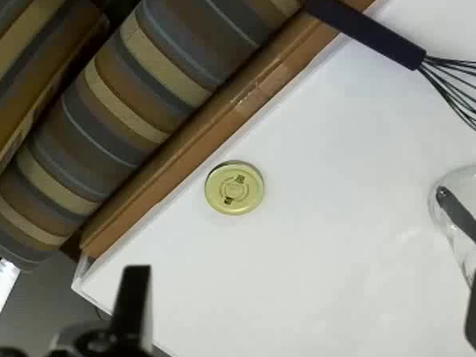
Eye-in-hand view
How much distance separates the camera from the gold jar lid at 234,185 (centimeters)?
Roughly 65 cm
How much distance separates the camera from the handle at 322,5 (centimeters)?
Roughly 54 cm
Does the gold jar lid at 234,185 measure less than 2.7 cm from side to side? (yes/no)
No
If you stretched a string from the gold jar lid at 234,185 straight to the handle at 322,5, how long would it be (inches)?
Roughly 8 in
